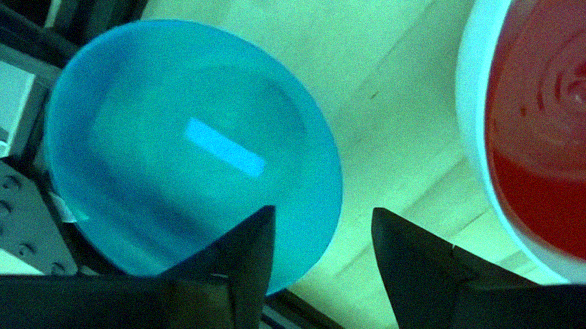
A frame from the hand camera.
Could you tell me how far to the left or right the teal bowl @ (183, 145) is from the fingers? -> Left 6.7 centimeters
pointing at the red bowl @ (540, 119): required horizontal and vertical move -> Right 9.5 centimeters and up 3.2 centimeters
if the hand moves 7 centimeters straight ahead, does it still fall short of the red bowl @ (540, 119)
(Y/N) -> N
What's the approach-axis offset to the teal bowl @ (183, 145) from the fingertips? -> 4.8 centimeters
